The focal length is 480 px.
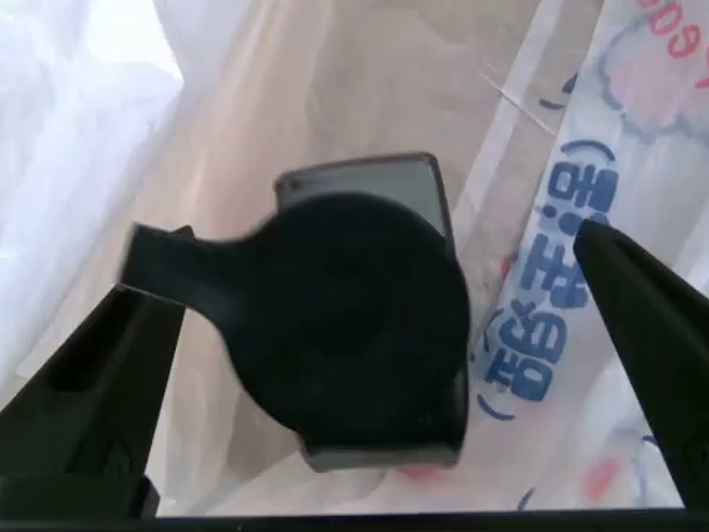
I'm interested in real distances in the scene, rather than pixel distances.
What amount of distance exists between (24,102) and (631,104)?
0.267 m

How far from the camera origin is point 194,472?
0.185m

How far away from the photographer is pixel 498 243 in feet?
0.614

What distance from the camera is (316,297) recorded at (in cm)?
8.4

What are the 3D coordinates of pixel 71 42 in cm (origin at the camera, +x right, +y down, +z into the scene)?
(-13.5, -10.7, 22.5)

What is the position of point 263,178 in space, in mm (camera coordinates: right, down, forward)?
(-39, -38, 206)

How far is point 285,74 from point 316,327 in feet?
0.530

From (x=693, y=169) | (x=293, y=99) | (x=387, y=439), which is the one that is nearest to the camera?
(x=387, y=439)

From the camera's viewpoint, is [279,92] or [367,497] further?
[279,92]

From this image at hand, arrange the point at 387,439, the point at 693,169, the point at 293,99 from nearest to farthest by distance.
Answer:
the point at 387,439 → the point at 693,169 → the point at 293,99

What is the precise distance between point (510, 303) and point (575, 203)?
45 millimetres

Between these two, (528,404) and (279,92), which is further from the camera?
(279,92)

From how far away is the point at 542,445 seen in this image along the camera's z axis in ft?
0.567

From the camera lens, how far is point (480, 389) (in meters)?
0.183

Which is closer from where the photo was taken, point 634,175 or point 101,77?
point 634,175

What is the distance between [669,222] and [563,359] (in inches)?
2.32

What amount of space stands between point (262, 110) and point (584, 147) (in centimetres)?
13.4

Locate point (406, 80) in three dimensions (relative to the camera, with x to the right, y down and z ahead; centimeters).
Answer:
(2.1, -7.6, 19.7)

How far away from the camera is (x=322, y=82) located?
0.208 metres

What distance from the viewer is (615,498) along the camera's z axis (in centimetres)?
16.7

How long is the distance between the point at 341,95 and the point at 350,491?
6.17 inches

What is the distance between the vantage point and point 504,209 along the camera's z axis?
0.188 meters

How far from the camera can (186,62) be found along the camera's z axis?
218 mm
